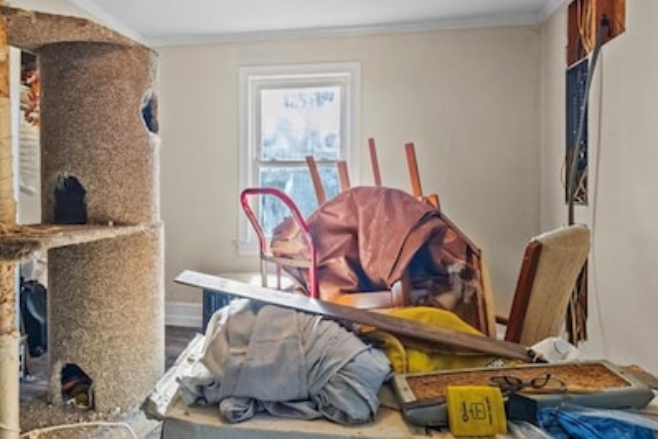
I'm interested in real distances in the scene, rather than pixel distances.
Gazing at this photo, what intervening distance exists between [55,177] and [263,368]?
5.26ft

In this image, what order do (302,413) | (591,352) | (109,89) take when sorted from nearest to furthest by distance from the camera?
1. (302,413)
2. (109,89)
3. (591,352)

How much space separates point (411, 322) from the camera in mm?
1443

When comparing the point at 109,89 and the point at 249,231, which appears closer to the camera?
the point at 109,89

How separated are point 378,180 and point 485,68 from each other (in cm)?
119

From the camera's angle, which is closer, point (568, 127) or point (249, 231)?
point (568, 127)

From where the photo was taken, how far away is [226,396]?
1069 millimetres

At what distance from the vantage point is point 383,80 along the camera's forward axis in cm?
373

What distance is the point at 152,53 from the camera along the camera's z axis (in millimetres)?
2264

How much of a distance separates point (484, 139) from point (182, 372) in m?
2.98

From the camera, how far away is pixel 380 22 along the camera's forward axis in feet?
11.8

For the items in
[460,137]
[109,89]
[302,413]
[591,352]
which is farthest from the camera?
[460,137]

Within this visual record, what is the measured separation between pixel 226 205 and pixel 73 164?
1.83 meters

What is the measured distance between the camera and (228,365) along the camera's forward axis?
110cm

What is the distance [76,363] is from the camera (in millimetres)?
2160

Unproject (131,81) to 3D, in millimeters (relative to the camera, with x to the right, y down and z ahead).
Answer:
(-883, -614, 2147)

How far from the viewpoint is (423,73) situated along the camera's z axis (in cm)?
370

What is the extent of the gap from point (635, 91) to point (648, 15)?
1.02 ft

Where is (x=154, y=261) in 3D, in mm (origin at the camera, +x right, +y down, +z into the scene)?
(-813, 194, 2289)

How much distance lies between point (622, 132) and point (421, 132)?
145cm

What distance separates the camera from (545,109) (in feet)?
11.8

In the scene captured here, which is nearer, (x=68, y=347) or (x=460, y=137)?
(x=68, y=347)

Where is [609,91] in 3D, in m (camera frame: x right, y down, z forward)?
(1.33, -0.62, 2.59)
